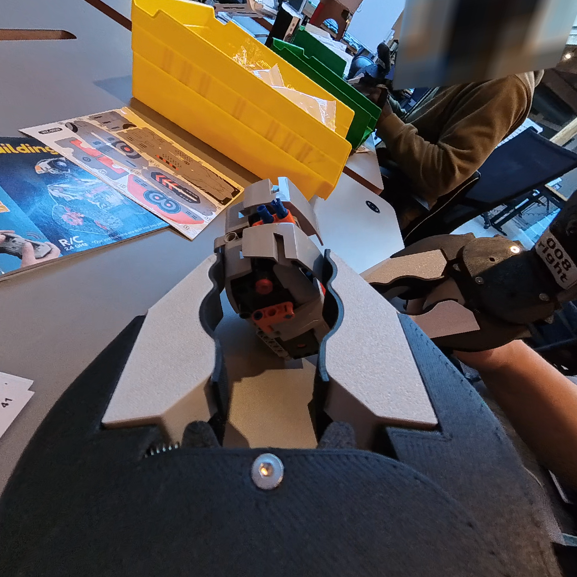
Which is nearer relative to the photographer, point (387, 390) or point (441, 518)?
point (441, 518)

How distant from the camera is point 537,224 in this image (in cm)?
457.8

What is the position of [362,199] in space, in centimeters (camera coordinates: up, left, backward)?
(17.1, -14.0, -53.4)

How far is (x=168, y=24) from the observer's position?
0.273 meters

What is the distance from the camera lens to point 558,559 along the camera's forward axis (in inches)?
11.70

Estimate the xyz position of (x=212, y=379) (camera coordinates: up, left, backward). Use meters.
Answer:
(-0.024, 0.020, -0.071)

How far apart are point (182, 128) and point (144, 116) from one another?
0.149 feet

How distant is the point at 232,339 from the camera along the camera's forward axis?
0.206m

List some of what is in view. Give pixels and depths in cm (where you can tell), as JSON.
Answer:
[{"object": "grey brick model", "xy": [268, 250], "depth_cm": 12.1}, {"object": "sticker sheet", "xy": [146, 161], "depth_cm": 27.1}, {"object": "blue booklet", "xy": [18, 200], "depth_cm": 17.6}, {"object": "yellow bin", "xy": [231, 104], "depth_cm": 31.6}, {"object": "grey table", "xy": [53, 324], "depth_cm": 15.1}, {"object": "green bin", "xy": [333, 65]}]

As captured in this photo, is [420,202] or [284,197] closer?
[284,197]

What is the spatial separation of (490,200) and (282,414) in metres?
1.161

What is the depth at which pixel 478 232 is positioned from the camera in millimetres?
4024

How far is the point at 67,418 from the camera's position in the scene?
0.201 ft

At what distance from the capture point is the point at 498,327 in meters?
0.205

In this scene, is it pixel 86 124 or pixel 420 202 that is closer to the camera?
pixel 86 124

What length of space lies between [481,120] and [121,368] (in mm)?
1022

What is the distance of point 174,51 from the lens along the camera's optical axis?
0.289 meters

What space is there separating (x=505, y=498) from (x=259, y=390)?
0.157 meters
